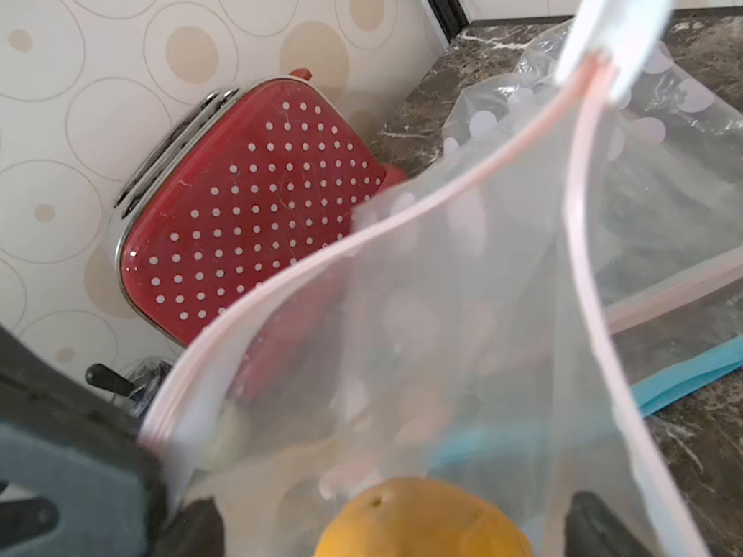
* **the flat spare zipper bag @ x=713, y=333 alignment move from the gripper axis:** 19.6 cm to the right; 9.0 cm down
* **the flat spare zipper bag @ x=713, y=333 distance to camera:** 29.8 cm
